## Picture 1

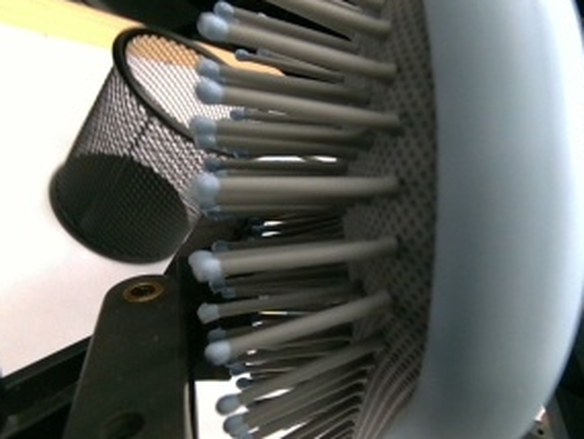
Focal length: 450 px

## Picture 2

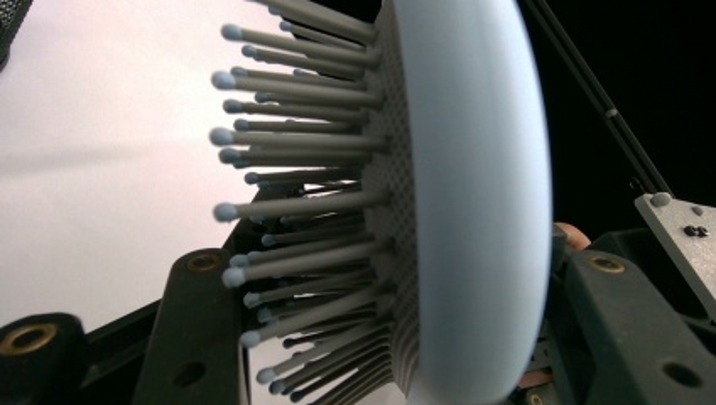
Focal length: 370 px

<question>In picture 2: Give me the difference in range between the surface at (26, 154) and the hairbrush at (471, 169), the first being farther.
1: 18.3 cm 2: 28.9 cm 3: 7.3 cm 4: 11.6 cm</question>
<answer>4</answer>
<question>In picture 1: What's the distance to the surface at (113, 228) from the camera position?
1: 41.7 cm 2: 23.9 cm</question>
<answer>2</answer>
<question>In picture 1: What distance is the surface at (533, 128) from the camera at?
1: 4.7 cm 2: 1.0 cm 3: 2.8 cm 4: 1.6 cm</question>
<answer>1</answer>
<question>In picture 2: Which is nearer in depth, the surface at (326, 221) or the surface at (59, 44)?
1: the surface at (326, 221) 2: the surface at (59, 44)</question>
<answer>1</answer>
